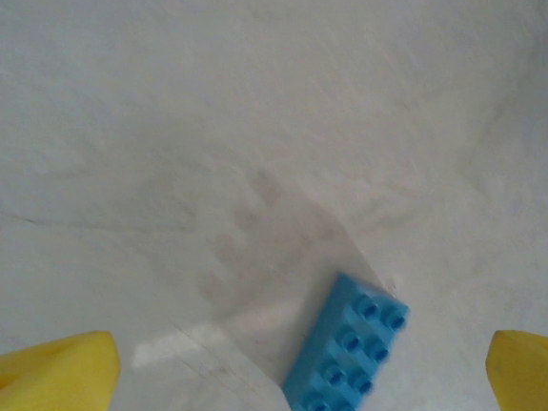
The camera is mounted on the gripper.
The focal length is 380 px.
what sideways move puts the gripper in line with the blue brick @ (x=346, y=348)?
Roughly 2.0 cm right.
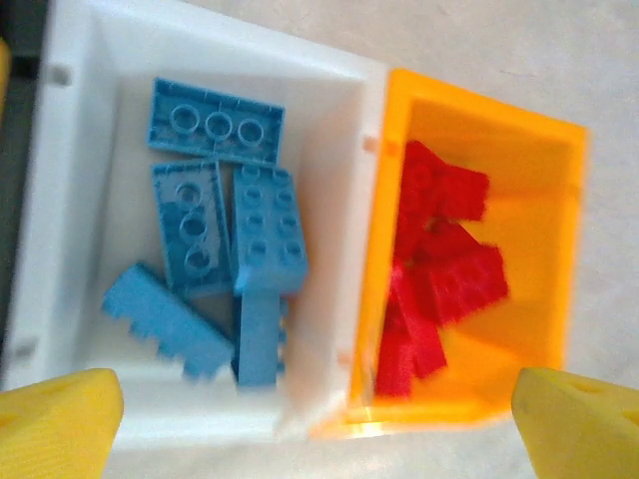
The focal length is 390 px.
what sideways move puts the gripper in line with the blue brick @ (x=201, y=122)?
Roughly 5.5 cm left.
